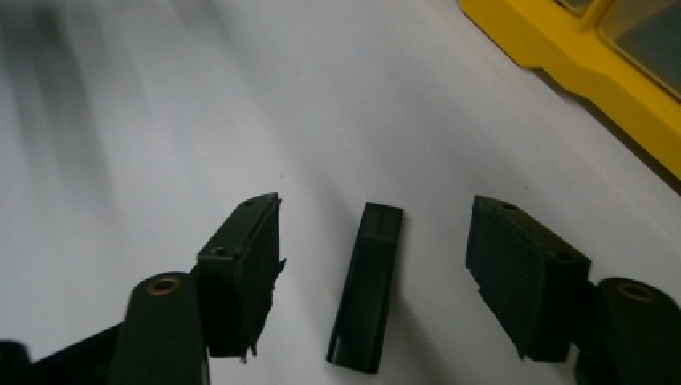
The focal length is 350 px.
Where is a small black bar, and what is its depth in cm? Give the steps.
Pixel: (355, 345)
Edge pixels: (346, 282), (389, 291)
Span in the image = √((389 − 346)² + (291 − 282)²) = 44 px
True span ≈ 1.6 cm
Depth = focal length × true span / span in the image = 350 × 1.6 / 44 = 12.7 cm
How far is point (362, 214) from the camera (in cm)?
15.0
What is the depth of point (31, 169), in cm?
17.8
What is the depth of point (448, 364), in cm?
12.3
